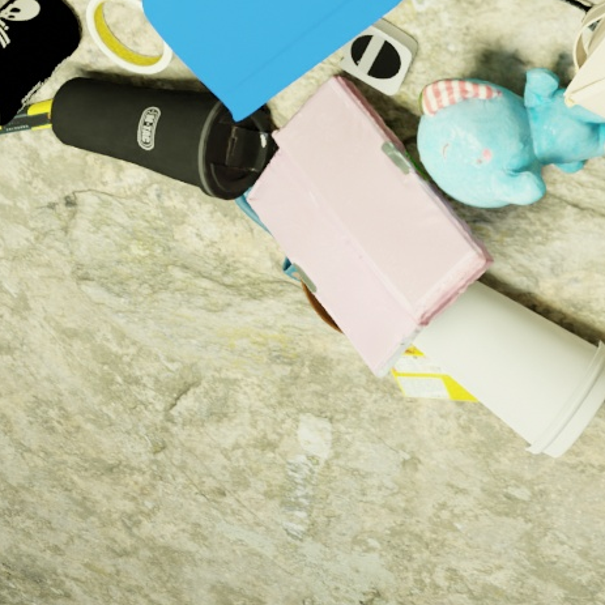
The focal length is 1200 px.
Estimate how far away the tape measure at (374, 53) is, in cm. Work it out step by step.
Edges: (341, 48), (402, 82)
Real size across the line of sight ≈ 6.2 cm
Apparent size = √((402 − 341)² + (82 − 48)²) = 70 px
Distance from the camera = focal length × real size / apparent size = 1200 × 6.2 / 70 = 106.3 cm
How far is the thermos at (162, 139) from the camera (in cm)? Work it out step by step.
Edges: (55, 94), (268, 163)
Real size across the line of sight ≈ 22.3 cm
Apparent size = √((268 − 55)² + (163 − 94)²) = 224 px
Distance from the camera = focal length × real size / apparent size = 1200 × 22.3 / 224 = 119.5 cm
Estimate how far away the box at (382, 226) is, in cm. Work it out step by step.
Edges: (283, 125), (434, 318)
Real size across the line of sight ≈ 22.2 cm
Apparent size = √((434 − 283)² + (318 − 125)²) = 245 px
Distance from the camera = focal length × real size / apparent size = 1200 × 22.2 / 245 = 108.7 cm
